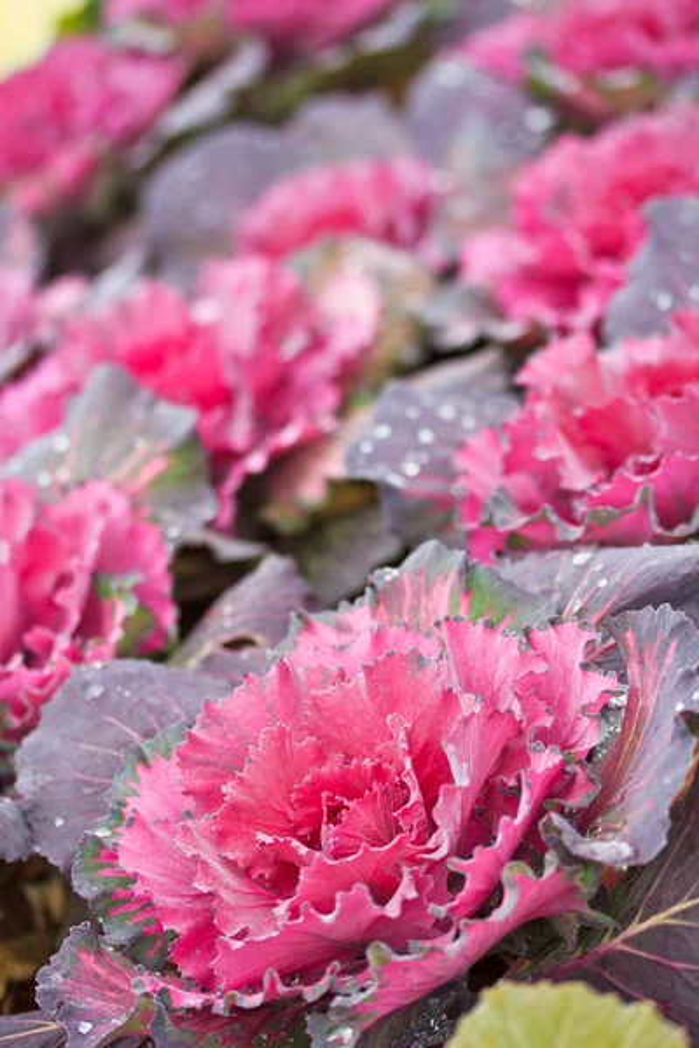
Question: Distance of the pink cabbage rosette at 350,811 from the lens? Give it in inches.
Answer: 22.4

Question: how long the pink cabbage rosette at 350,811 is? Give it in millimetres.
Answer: 230

